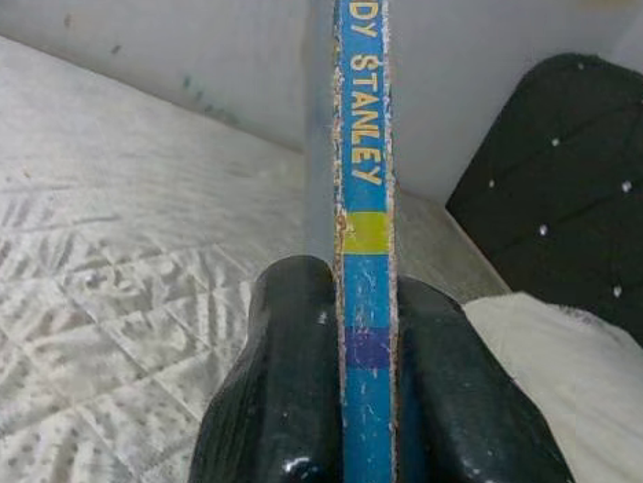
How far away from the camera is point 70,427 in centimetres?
50.4

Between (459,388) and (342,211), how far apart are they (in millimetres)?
28

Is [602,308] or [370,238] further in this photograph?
[602,308]

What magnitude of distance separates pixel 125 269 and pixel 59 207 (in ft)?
0.497

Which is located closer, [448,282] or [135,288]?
[135,288]

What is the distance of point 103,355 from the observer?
0.595 metres

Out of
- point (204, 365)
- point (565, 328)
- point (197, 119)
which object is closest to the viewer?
point (204, 365)

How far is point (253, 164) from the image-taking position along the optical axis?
4.230 ft

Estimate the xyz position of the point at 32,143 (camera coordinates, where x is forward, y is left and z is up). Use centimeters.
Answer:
(91.5, 47.3, 16.0)

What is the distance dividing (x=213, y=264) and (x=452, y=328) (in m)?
0.796

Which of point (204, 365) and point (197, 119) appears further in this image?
point (197, 119)

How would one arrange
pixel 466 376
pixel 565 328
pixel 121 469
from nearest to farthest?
pixel 466 376 < pixel 121 469 < pixel 565 328

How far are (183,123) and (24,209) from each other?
0.610 metres

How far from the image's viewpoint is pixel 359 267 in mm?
72

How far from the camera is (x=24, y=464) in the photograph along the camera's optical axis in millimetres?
455

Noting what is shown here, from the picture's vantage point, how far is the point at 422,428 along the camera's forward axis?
0.060m

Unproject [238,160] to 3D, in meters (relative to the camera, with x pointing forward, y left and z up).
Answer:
(1.274, 0.187, 0.184)

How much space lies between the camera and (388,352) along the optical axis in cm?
6.7

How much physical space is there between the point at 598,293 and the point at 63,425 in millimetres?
1006

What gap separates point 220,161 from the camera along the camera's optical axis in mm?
1218

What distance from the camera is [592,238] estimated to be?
1.171m

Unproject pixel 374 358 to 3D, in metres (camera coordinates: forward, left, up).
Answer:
(0.067, -0.006, -0.014)

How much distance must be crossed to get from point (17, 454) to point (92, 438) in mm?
64
